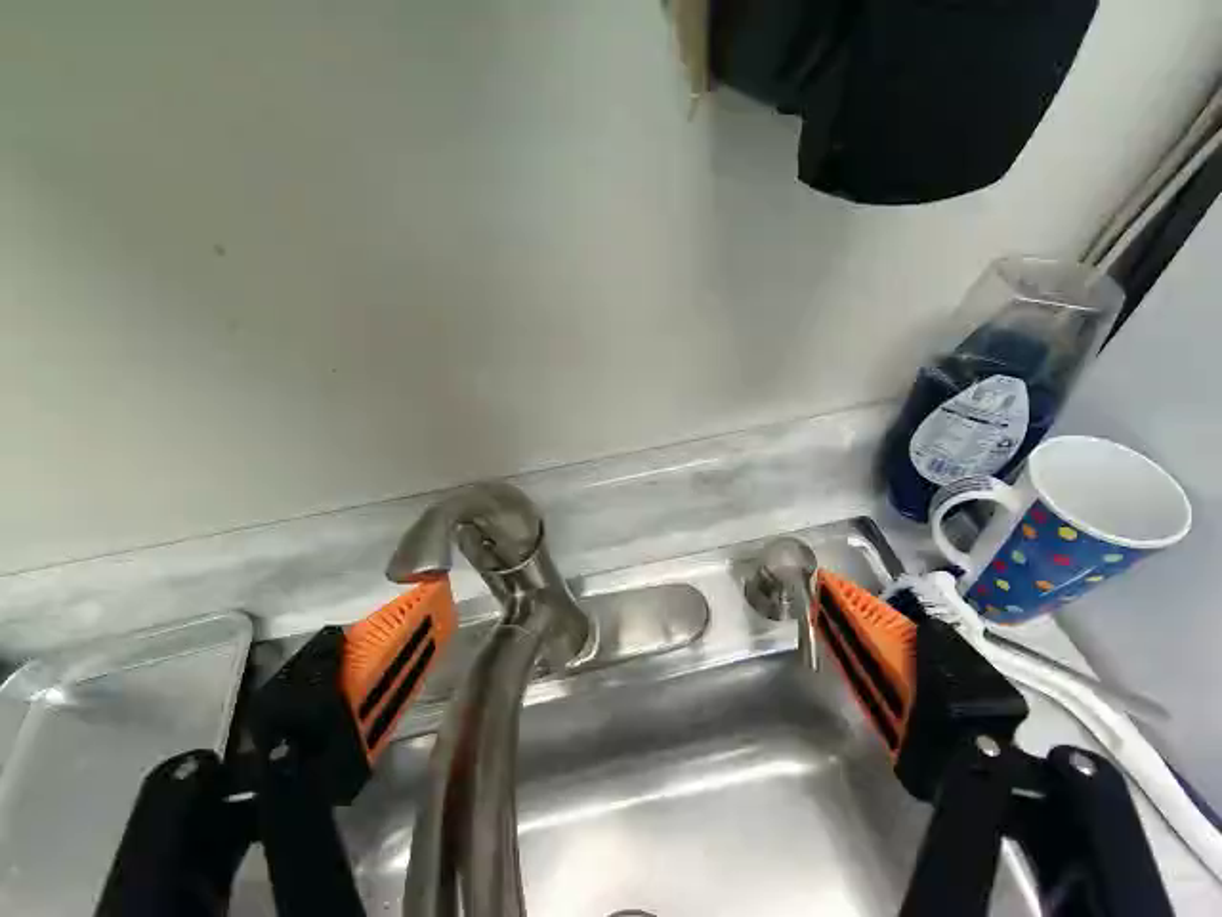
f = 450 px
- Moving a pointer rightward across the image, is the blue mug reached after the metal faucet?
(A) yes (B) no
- (A)
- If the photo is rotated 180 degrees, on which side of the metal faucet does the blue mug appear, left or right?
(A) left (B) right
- (A)
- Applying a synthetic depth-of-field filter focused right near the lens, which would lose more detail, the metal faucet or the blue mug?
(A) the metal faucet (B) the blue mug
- (B)
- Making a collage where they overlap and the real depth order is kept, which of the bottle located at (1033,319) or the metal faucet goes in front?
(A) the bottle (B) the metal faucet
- (B)
